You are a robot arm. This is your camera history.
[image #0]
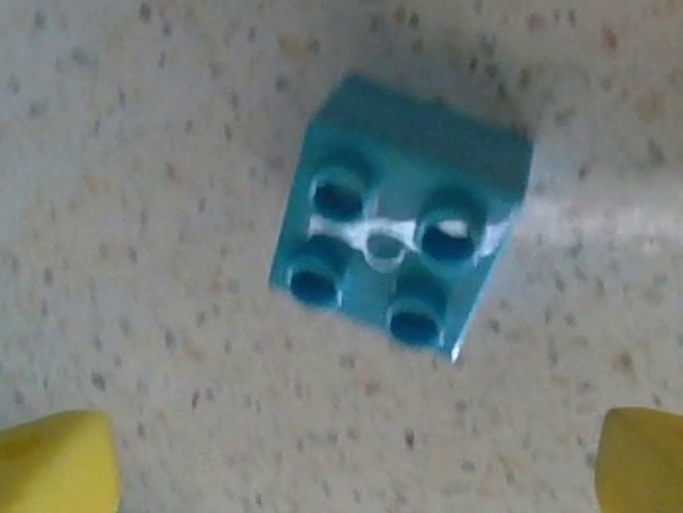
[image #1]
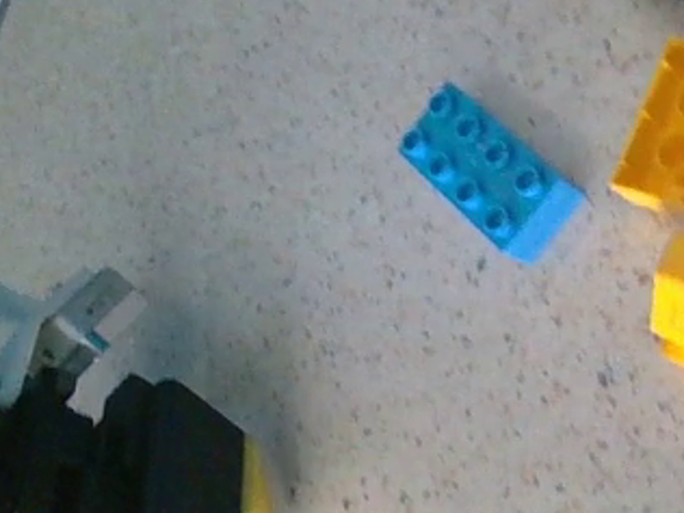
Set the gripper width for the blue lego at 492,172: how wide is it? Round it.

3 cm.

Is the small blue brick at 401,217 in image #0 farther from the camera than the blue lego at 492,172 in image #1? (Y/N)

N.

